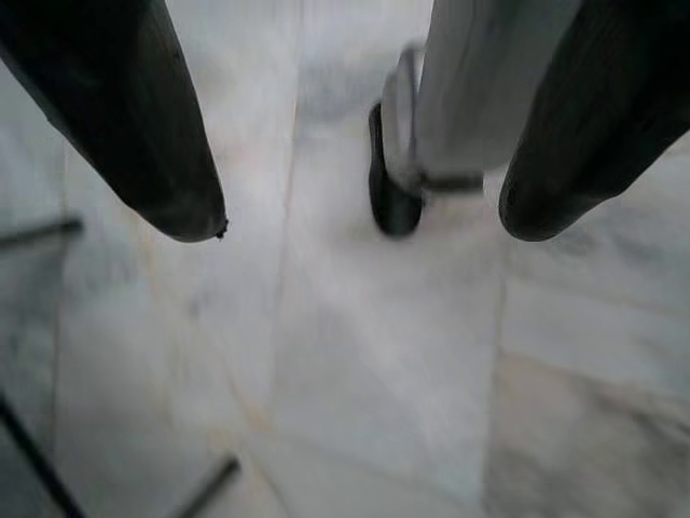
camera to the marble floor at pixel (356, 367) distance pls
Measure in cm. The camera is separated from the marble floor at pixel (356, 367) by 61.9 cm.
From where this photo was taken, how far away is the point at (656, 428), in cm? The z-distance from the camera to the point at (656, 428) is 62.5 cm.
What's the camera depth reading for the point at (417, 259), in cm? In camera coordinates, the point at (417, 259) has a depth of 61.1 cm.
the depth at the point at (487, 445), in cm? The picture puts the point at (487, 445) at a depth of 61.9 cm.
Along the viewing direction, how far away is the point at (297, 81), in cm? From the look of it, the point at (297, 81) is 60.9 cm from the camera.
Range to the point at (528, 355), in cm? Relative to the camera, the point at (528, 355) sits at a depth of 61.5 cm.
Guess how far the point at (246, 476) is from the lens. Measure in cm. The distance between the lens and the point at (246, 476) is 62.9 cm.
